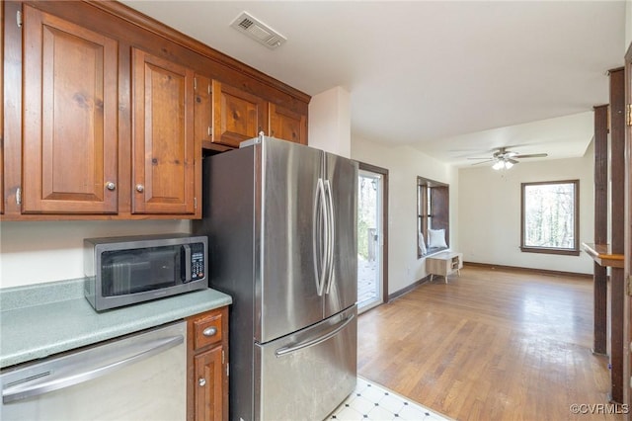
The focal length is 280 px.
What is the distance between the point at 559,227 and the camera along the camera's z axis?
242 inches

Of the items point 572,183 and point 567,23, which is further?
point 572,183

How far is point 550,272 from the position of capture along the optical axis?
20.2 ft

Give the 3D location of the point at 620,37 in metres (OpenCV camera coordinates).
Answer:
(1.82, -1.04, 1.67)

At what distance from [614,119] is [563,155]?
4.60m

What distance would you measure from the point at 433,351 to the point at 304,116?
8.54ft

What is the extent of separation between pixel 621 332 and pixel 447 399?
1393 mm

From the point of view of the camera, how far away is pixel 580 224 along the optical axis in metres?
5.85

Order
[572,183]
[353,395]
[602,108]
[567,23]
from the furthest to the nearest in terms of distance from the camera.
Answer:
[572,183], [602,108], [353,395], [567,23]

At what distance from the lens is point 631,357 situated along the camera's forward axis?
1287mm

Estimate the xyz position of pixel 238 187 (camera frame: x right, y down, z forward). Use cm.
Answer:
(-45, -13, 161)

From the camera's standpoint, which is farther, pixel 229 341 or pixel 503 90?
pixel 503 90

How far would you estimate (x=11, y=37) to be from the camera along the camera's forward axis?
117 centimetres

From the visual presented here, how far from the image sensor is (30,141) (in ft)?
3.95

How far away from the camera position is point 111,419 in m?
1.20

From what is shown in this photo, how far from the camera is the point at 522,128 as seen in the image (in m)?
3.75

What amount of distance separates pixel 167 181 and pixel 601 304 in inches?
149

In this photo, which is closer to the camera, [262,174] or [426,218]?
[262,174]

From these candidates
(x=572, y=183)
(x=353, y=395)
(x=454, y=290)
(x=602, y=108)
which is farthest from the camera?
(x=572, y=183)

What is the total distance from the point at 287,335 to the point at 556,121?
4092 mm

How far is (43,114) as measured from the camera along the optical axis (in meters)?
1.24

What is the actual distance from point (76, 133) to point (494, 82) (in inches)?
111

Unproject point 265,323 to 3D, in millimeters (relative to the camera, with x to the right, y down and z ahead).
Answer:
(-273, 606, 1492)
